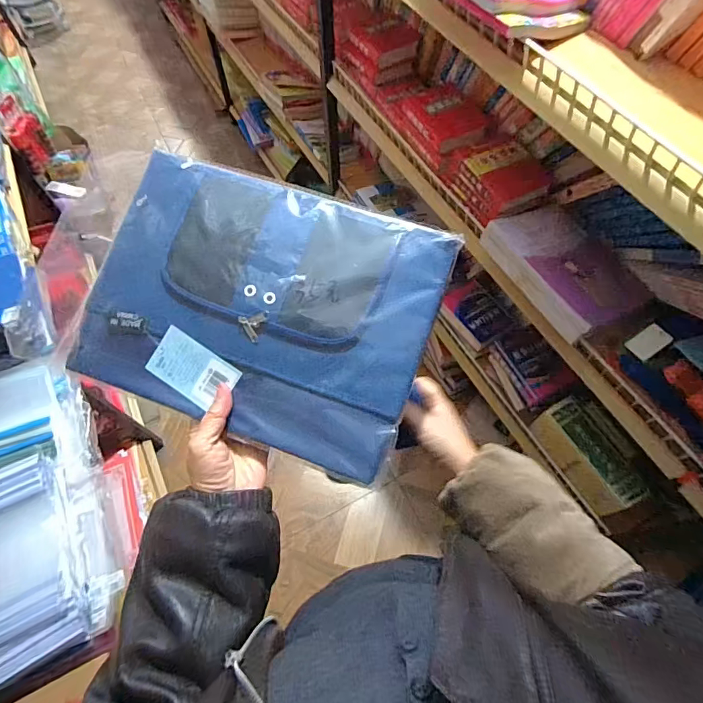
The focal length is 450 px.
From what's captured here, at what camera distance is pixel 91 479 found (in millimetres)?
847

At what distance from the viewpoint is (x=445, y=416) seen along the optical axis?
0.513m

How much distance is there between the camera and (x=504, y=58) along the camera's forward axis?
600 mm

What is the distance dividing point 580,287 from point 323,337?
1.591 feet

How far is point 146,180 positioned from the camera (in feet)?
1.449

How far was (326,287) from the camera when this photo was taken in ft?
1.342

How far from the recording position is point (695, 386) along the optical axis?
58.0 centimetres

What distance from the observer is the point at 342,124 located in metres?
1.368

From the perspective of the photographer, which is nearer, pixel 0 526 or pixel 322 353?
pixel 322 353

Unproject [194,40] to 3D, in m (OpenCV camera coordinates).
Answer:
(-0.818, -1.623, 2.311)

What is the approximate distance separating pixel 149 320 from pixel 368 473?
0.252 m

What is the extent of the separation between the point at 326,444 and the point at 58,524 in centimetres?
59.7

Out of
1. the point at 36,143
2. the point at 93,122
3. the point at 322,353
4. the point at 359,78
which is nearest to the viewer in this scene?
the point at 322,353

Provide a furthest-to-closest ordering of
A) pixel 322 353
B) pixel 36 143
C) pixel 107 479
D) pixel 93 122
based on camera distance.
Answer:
pixel 93 122
pixel 36 143
pixel 107 479
pixel 322 353

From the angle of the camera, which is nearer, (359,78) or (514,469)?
(514,469)

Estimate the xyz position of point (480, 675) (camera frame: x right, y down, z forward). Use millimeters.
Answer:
(67, 169, 234)

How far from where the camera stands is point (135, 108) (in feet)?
7.280

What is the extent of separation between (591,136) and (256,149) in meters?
1.723

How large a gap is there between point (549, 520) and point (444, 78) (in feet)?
2.924

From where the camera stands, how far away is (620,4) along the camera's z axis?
558 mm

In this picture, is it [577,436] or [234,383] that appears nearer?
[234,383]

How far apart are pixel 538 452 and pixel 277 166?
1474mm

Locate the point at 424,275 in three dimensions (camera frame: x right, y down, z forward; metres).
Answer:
(0.066, -0.069, 0.406)
